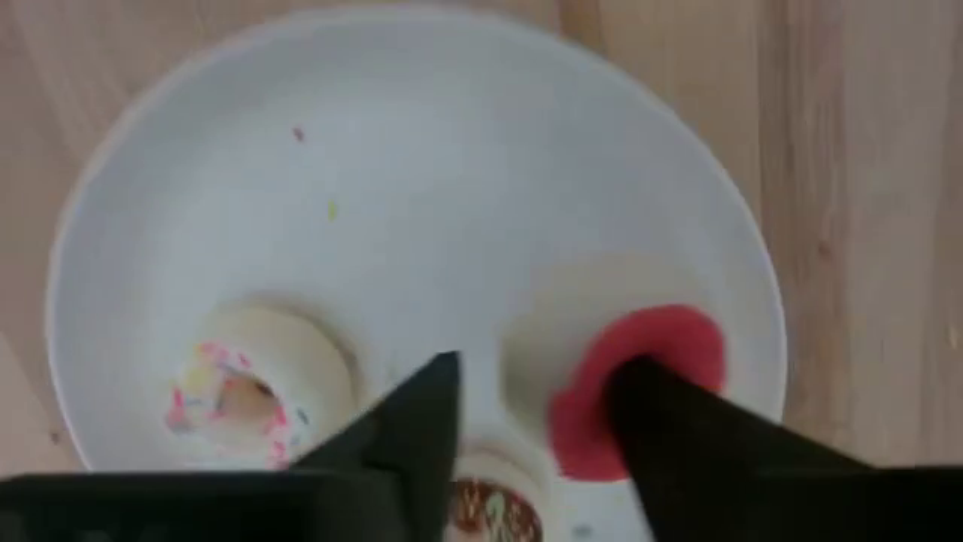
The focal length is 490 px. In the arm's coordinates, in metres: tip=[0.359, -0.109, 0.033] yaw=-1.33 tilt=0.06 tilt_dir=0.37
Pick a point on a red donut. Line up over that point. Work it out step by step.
Red donut: pixel (602, 371)
Going straight down, the gripper lands at: (522, 311)
Error right in the image ≈ 0.014 m
Error up in the image ≈ 0.003 m
Image right, in the arm's axes = (cos(yaw), sin(yaw)) = (cos(-1.33), sin(-1.33)) = (0.238, -0.971)
Image up, in the arm's axes = (-sin(yaw), cos(yaw)) = (0.971, 0.238)
Move = error right × image right + error up × image up = 0.014 × (0.238, -0.971) + 0.003 × (0.971, 0.238) = (0.006, -0.013) m
Goal = tip + move = (0.359, -0.109) + (0.006, -0.013) = (0.365, -0.122) m
Distance to move = √(0.006² + (-0.013)²) = 0.014 m
Already lined up (within 0.02 m)? 0.014 < 0.02, so yes
